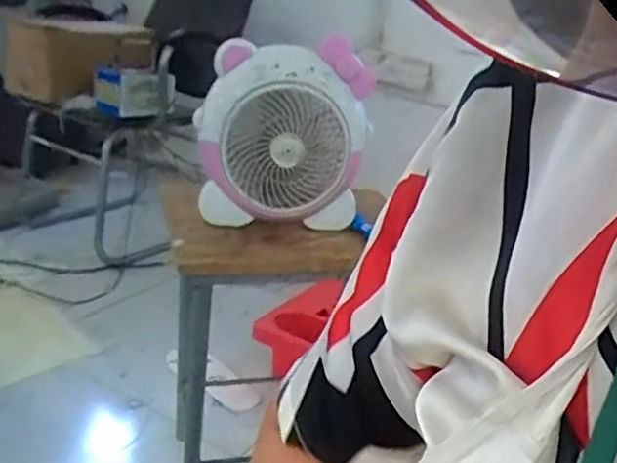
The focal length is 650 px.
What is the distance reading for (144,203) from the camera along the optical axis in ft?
7.887

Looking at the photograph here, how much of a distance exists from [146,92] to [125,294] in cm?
61.1

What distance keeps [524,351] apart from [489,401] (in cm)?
2.5

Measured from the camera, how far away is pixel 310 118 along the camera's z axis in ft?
3.101

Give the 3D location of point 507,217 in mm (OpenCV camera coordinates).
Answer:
(78, -6, 255)

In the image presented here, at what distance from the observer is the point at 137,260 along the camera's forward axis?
2.016 m

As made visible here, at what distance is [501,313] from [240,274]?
673 mm

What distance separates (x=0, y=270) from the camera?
191.0cm

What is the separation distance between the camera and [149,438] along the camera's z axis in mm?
1238

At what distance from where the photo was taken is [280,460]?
1.175 feet

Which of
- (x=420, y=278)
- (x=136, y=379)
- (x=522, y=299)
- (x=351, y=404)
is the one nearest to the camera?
(x=522, y=299)

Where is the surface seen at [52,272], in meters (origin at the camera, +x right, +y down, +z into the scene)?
(-0.746, 0.118, 1.900)

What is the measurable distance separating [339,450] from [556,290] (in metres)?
0.166

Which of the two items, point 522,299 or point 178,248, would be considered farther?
point 178,248

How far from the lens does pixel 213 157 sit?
36.99 inches

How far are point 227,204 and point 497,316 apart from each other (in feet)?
2.432

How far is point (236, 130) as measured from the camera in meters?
0.943

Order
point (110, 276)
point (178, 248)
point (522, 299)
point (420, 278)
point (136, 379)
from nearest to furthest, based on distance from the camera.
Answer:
point (522, 299)
point (420, 278)
point (178, 248)
point (136, 379)
point (110, 276)

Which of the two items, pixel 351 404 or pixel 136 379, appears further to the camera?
pixel 136 379

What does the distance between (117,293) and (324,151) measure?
100.8 centimetres

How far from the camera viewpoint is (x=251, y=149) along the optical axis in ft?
3.136

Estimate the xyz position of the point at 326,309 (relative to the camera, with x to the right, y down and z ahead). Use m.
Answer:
(0.044, 0.191, 1.606)

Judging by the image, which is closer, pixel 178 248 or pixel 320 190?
pixel 178 248
